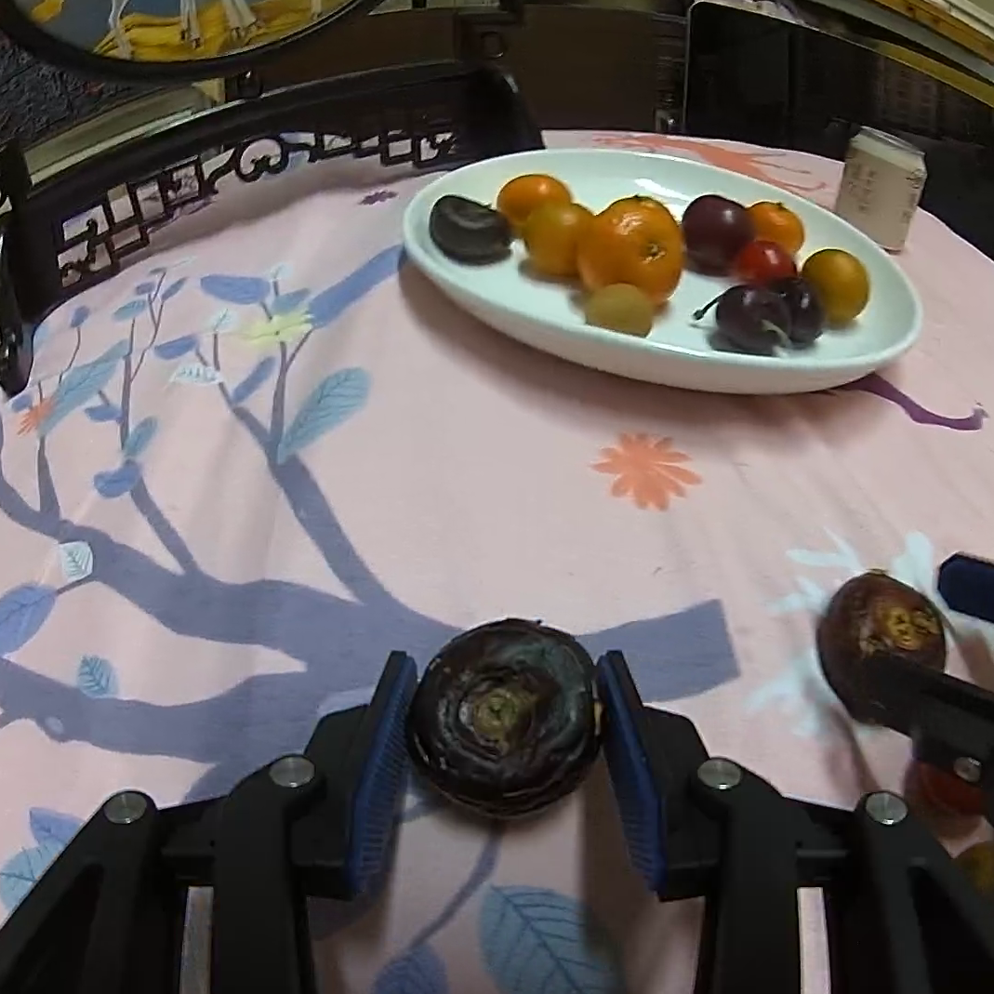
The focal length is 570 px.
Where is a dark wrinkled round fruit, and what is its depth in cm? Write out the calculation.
Pixel: (500, 733)
Edge pixels: (419, 685), (598, 750)
Apparent size = √((598 − 419)² + (750 − 685)²) = 190 px
Physical size ≈ 3.7 cm
Depth = focal length × physical size / apparent size = 570 × 3.7 / 190 = 11.1 cm
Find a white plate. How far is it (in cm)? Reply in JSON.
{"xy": [577, 166], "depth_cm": 31.7}
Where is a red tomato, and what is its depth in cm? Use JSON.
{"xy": [763, 262], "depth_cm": 22.2}
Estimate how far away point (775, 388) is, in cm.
17.8
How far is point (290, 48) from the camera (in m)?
0.251
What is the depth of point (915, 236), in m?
0.365
